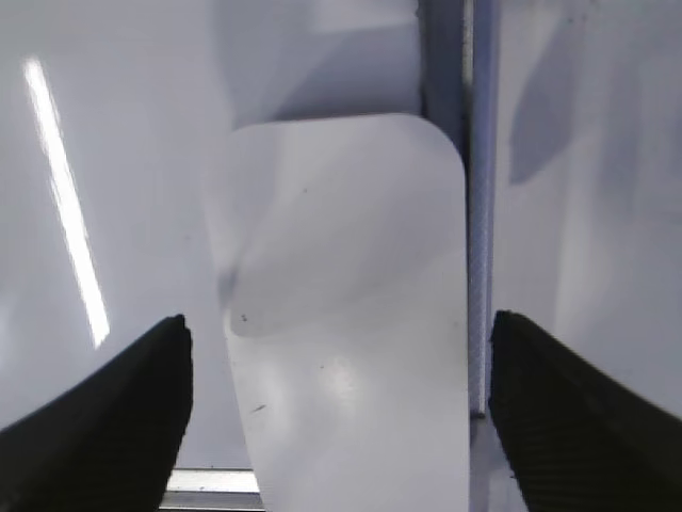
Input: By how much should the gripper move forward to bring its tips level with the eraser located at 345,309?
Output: Roughly 11 millimetres
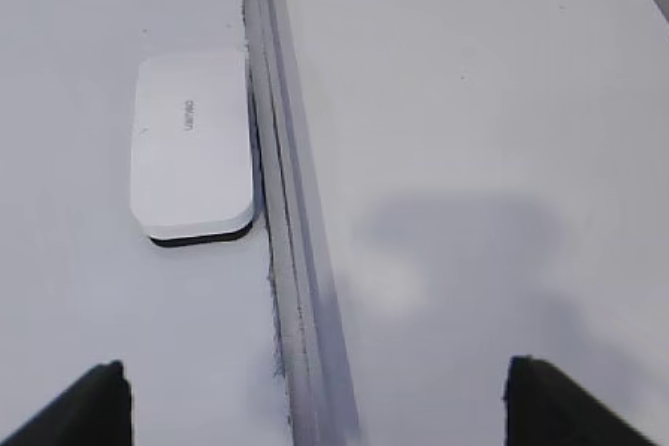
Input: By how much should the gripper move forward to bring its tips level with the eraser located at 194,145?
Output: Roughly 266 millimetres
